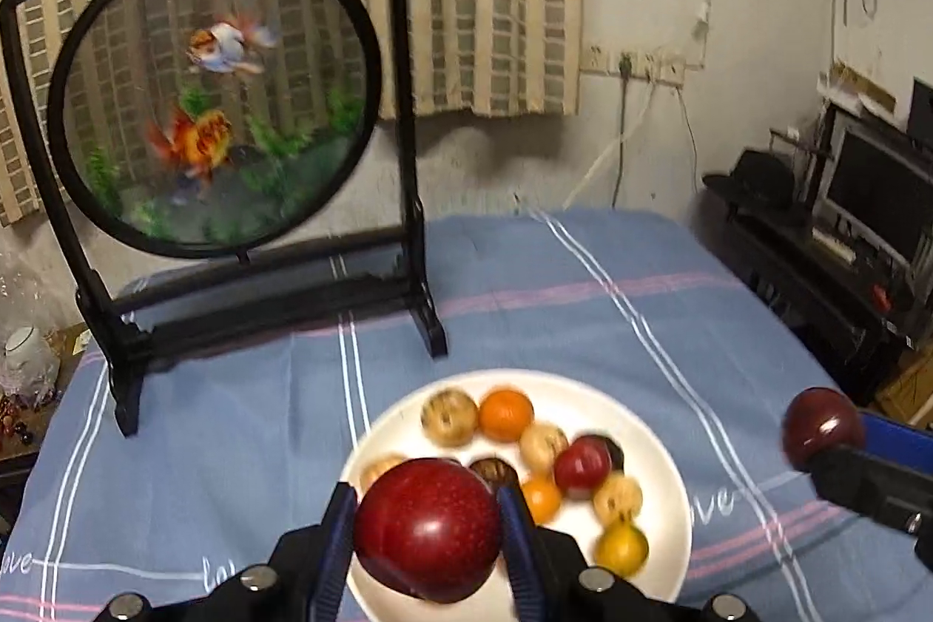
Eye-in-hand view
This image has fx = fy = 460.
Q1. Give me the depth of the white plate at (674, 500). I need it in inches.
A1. around 11.5 in

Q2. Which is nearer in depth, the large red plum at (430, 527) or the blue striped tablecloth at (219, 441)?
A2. the large red plum

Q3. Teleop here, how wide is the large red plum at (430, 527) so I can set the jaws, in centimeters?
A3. around 3.7 cm

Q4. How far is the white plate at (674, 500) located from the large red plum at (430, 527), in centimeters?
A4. around 27.1 cm

